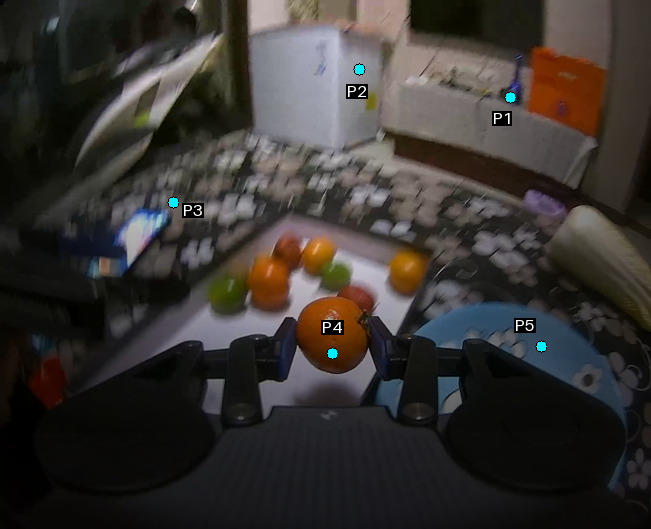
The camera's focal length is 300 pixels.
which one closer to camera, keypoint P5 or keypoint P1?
keypoint P5
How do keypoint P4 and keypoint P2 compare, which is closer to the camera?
keypoint P4
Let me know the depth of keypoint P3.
45.2 centimeters
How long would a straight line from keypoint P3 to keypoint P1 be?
187.1 centimeters
